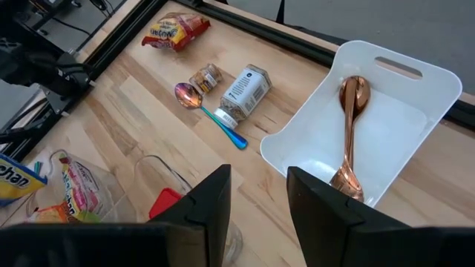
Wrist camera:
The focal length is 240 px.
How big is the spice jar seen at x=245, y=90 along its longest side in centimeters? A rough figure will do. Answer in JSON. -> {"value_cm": 11}
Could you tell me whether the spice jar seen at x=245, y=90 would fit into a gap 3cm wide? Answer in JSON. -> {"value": false}
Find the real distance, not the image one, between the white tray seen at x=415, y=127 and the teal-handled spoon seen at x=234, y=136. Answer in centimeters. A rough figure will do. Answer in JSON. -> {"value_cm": 26}
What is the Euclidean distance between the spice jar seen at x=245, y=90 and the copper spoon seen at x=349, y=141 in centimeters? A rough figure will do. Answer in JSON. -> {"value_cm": 17}
